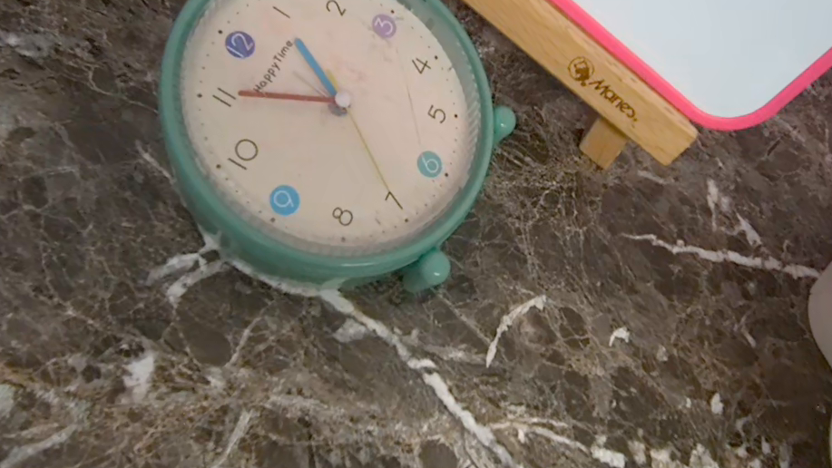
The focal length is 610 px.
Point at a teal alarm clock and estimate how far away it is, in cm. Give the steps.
Location: (334, 128)
Edges: (166, 48), (482, 185)
Apparent span = √((482 − 166)² + (185 − 48)²) = 344 px
Physical span ≈ 11.9 cm
Depth = focal length × physical span ÷ apparent span = 610 × 11.9 ÷ 344 = 21.1 cm
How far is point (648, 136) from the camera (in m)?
0.26
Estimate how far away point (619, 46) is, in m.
0.25
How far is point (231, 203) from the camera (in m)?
0.21
